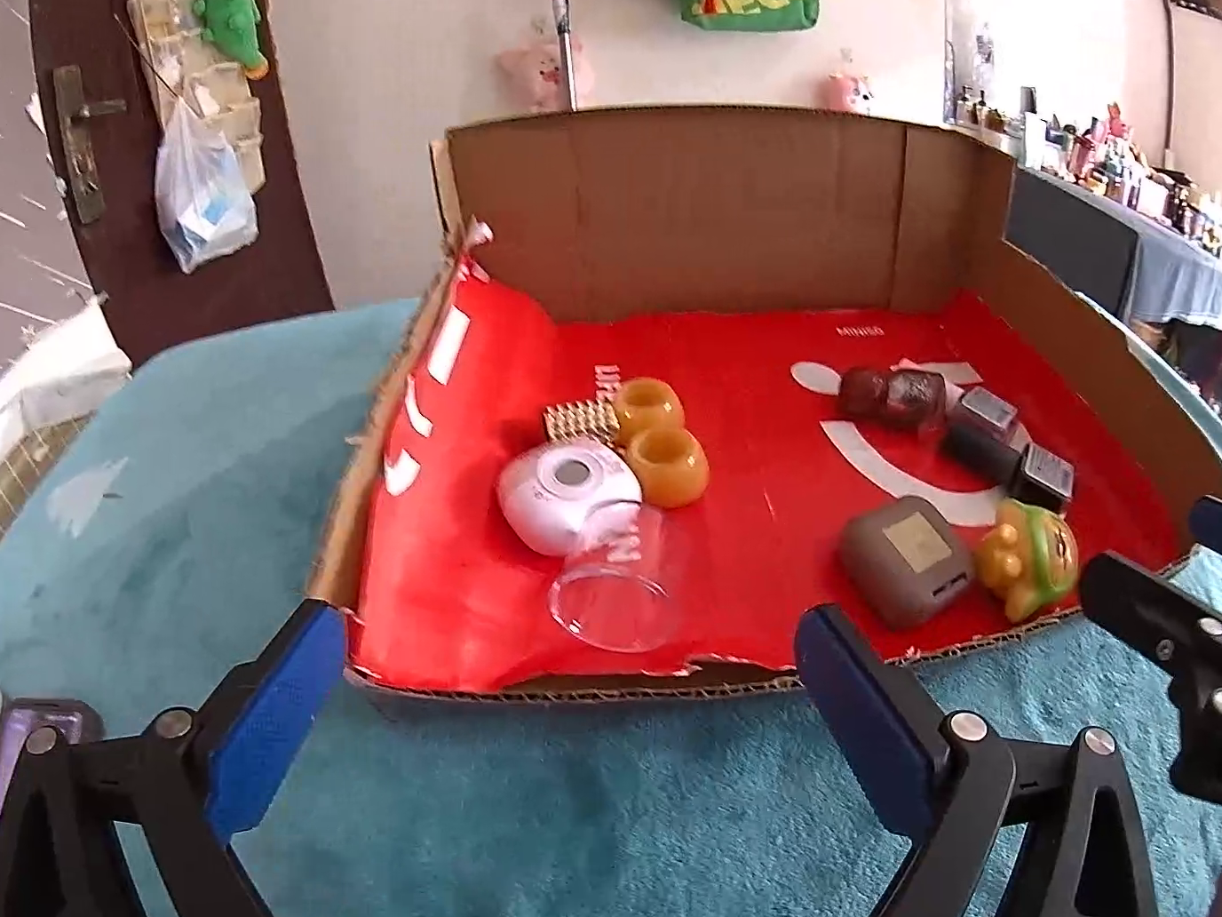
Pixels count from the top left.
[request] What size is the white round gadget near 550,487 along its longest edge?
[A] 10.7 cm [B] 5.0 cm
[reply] B
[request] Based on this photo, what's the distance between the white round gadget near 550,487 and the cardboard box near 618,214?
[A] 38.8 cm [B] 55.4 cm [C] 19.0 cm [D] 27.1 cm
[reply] C
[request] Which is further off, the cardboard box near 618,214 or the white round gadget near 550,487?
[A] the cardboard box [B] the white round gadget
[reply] A
